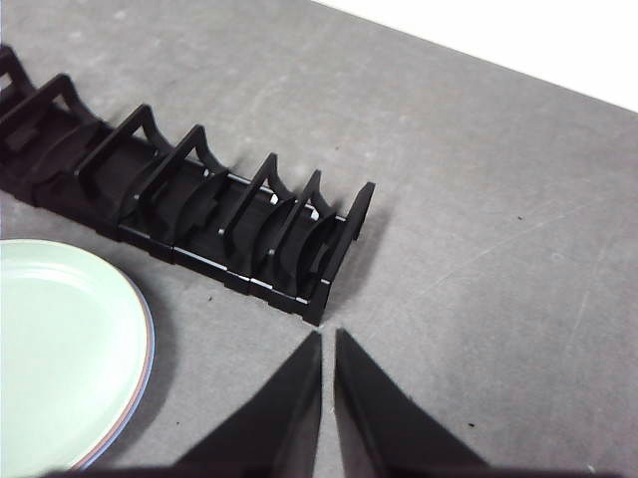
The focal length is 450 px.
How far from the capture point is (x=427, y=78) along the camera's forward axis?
62.5 cm

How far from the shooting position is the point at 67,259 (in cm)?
37.9

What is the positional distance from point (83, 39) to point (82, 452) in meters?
0.510

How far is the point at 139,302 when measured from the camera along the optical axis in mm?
364

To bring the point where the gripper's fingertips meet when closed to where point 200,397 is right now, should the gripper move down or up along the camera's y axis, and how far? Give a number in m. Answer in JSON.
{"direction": "down", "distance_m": 0.096}

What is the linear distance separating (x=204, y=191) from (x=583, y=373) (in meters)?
0.383

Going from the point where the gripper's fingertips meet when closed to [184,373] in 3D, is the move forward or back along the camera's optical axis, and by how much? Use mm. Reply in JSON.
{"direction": "forward", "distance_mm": 239}

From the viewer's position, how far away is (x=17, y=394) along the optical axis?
0.334 meters

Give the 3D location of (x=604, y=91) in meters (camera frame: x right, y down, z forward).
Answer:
(0.393, -0.208, 0.639)

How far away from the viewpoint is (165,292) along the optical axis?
0.399 m

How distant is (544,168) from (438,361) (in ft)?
0.984

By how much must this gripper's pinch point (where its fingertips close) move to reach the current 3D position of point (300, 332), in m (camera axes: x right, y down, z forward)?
(-0.024, 0.054, 0.271)

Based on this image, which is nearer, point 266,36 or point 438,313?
point 438,313

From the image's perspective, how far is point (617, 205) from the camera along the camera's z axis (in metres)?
0.531

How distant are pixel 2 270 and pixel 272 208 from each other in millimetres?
236

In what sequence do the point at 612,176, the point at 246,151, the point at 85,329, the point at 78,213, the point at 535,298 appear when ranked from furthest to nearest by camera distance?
the point at 612,176, the point at 246,151, the point at 535,298, the point at 78,213, the point at 85,329

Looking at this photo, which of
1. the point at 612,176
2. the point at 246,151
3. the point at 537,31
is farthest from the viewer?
the point at 537,31

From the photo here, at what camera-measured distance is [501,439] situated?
363mm

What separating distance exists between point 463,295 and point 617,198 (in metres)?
0.258

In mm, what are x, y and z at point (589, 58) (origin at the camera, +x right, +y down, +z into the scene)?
(358, -245, 614)

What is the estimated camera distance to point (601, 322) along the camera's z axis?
437mm

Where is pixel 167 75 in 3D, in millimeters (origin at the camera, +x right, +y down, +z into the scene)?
(-198, -202, 562)

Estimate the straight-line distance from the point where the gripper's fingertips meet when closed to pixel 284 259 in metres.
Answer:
0.281

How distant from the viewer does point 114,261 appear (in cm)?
41.0

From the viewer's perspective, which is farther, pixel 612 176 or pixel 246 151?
pixel 612 176

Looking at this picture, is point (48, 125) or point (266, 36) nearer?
point (48, 125)

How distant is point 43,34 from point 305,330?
0.519 meters
